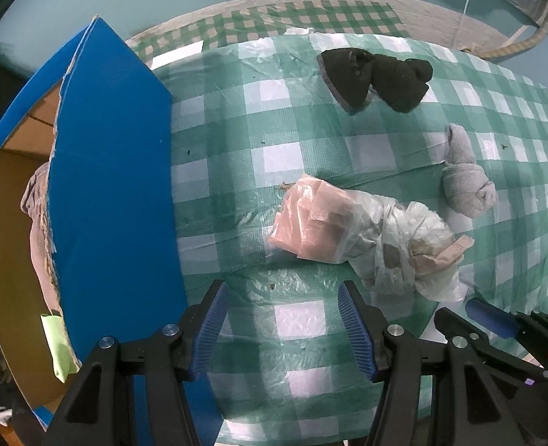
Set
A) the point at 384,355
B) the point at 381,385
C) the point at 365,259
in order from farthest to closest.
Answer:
the point at 381,385, the point at 365,259, the point at 384,355

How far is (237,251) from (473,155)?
0.197 m

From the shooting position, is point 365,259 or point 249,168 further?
point 249,168

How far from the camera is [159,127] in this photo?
149 mm

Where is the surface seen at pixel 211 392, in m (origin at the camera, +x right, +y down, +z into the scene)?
(-0.055, 0.146, 0.156)

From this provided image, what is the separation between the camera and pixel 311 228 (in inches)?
5.02

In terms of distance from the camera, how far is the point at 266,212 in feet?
0.528

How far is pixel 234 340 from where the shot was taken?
16.0cm

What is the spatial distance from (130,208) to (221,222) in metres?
0.067

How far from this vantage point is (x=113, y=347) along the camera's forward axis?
60mm

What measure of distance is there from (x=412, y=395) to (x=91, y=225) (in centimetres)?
13.1

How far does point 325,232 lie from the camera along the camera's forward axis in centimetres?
12.5

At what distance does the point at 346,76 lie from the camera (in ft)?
0.400

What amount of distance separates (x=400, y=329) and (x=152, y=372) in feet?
0.282

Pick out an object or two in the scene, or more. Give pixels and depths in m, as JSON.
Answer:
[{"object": "box", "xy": [113, 195], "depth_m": 0.096}, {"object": "table", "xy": [378, 150], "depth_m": 0.155}, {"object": "dark socks", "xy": [374, 78], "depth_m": 0.126}, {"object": "rolled towel", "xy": [466, 180], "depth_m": 0.118}]

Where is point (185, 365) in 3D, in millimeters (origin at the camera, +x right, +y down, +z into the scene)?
(-29, 46, 61)

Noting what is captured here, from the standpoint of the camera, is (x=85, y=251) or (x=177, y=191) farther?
(x=177, y=191)

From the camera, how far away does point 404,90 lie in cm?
12.5
